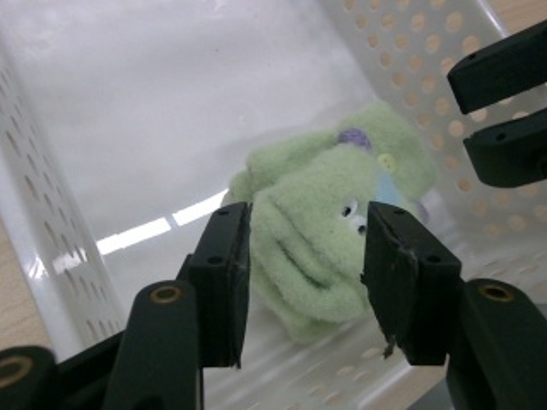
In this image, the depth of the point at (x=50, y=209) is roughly 0.118 metres.
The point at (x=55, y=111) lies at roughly 0.182 metres from the camera.
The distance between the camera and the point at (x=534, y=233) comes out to 0.188 metres.
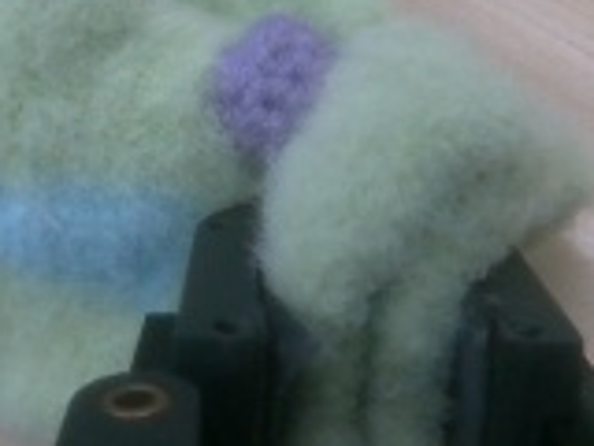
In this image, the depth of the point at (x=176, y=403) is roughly 0.066 metres.
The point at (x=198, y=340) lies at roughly 0.070 metres from the camera.
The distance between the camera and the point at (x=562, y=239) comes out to 0.120 metres.
